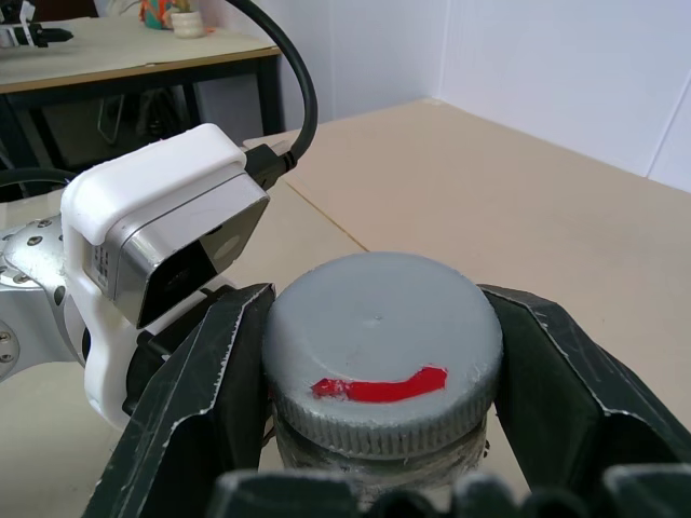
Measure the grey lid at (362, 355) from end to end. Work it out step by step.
Actual size ~ 4.4 cm
Edges: (263, 355), (501, 355)
Size in the image = 501 - 263 = 238 px
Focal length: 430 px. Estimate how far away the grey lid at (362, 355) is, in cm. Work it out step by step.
Distance from the camera = focal length * actual size / size in the image = 430 * 4.4 / 238 = 7.9 cm
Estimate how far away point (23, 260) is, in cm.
17.5
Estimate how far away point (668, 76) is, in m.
0.483
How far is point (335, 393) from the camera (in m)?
0.070
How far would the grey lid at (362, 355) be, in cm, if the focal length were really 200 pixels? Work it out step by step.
Distance from the camera = focal length * actual size / size in the image = 200 * 4.4 / 238 = 3.7 cm
